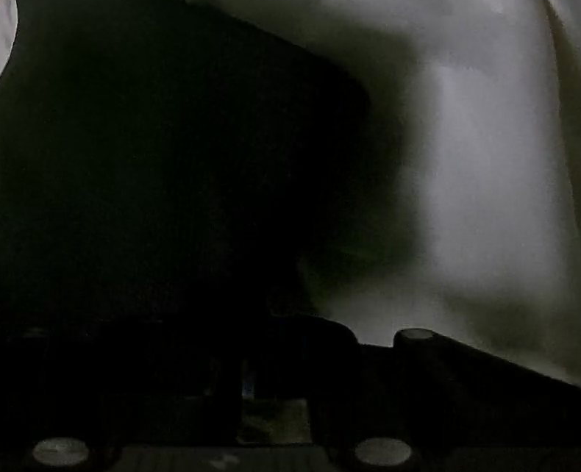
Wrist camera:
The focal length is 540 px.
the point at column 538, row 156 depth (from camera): 109 millimetres.
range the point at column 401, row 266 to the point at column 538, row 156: 47 millimetres.
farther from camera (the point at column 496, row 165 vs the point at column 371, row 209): The point at column 371, row 209.
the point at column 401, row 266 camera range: 141 millimetres.
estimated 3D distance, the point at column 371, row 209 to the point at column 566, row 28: 68 millimetres.
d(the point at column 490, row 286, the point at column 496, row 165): 27 millimetres.
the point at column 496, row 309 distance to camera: 121 millimetres.
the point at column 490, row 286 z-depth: 121 millimetres.
